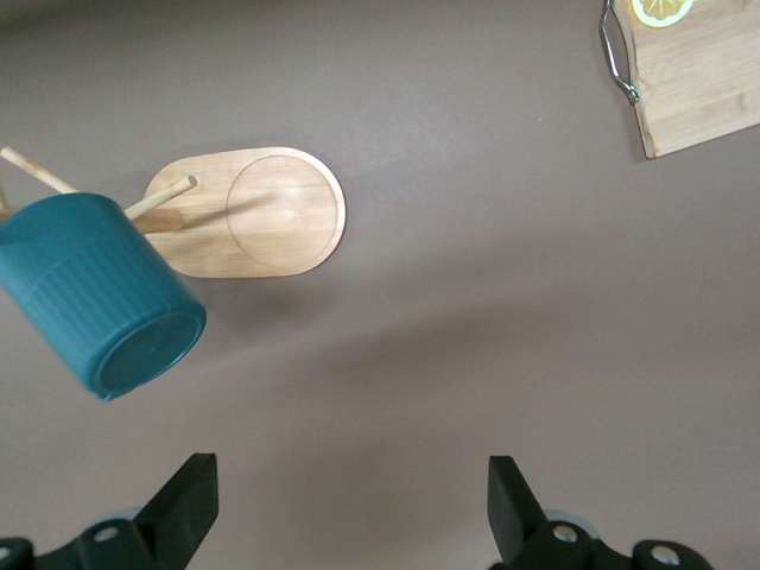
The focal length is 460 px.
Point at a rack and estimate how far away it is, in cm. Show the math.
Position in the image: (249, 214)
Edges: (233, 151), (237, 276)
Size in pixels = √((237 - 233)² + (276 - 151)²) = 125 px
True size ≈ 13.2 cm
Depth = focal length · true size / size in pixels = 460 · 13.2 / 125 = 48.6 cm
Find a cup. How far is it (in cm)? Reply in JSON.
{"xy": [97, 297], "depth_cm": 24.1}
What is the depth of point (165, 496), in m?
0.121
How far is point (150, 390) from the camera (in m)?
0.530
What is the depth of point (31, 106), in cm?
47.6
